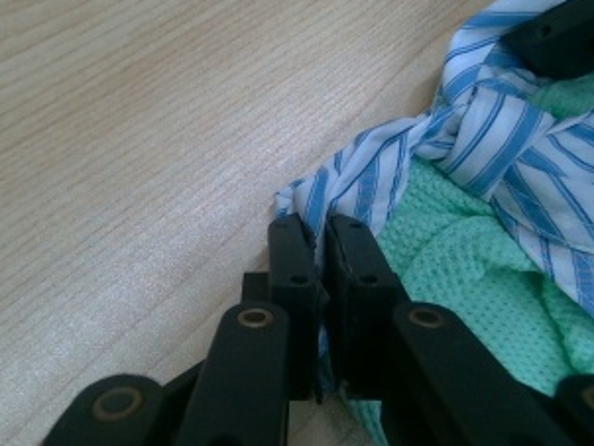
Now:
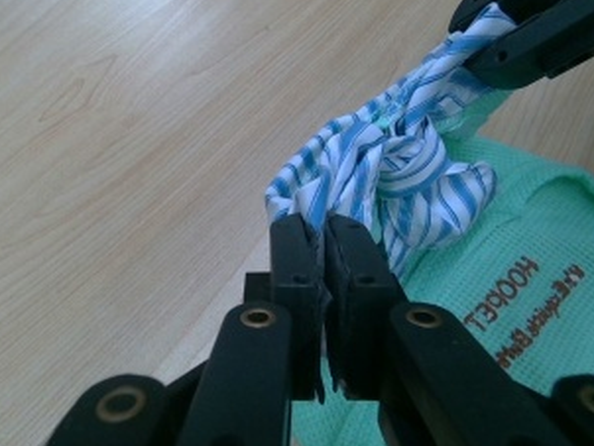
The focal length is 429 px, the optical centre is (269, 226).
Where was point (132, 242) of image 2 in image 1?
[130, 80]
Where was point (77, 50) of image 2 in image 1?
out of view
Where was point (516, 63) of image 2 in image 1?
moved
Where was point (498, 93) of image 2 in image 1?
moved
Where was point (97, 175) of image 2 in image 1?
out of view
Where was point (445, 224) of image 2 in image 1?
moved
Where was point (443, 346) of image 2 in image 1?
on the gripper
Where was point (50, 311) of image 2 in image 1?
out of view
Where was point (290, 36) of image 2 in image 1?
out of view
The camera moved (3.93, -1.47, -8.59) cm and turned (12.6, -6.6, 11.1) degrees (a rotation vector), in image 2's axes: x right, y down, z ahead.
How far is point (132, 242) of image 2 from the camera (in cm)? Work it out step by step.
In image 1: (130, 80)
Lens distortion: small
Without the rotation = (130, 80) rotated by (-12.6, 6.6, -11.1) degrees = (173, 204)
Disparity in x = 173 − 132 = 41 px
Pixels from centre = 173 − 269 = -96 px
Depth = (focal length × move right − pixels from centre × move ahead) / disparity = (429 × 3.93 − (-96) × (-8.59)) / 41 = (1685.97 − 824.64) / 41 = 861.33 / 41 = 21.0 cm
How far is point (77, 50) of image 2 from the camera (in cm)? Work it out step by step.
In image 1: out of view, so can't triangulate
Depth ≈ 26.6 cm
